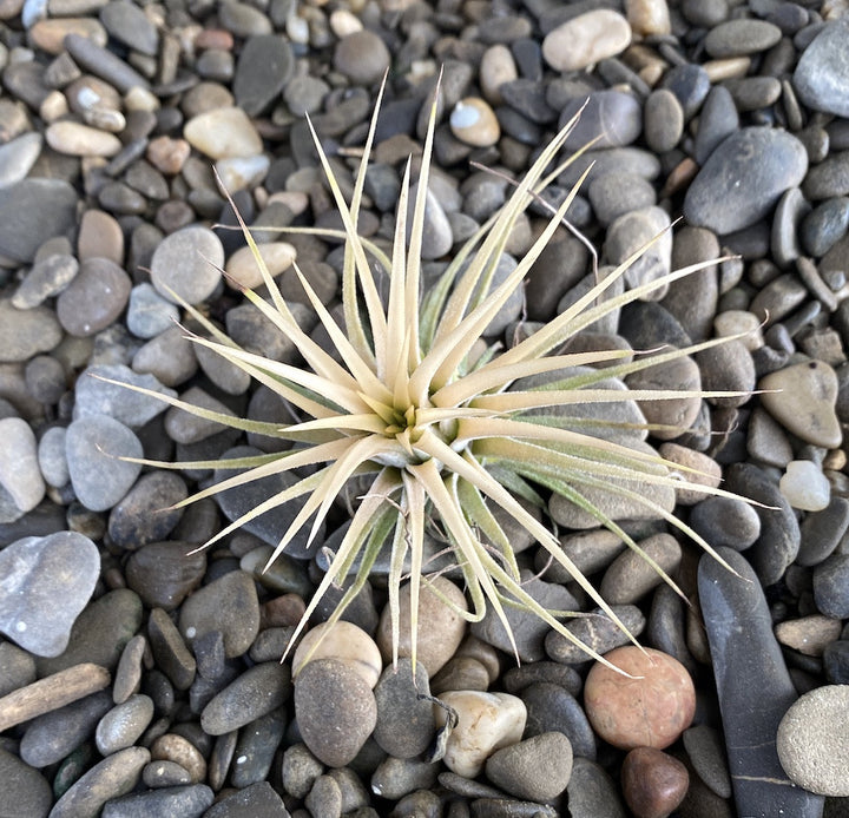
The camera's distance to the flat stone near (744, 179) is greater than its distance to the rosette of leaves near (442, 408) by 6.8 cm.
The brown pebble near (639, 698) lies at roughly 21.6 cm from the camera.
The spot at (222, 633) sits 22.7 cm from the camera.
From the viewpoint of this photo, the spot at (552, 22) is 29.1 cm away.
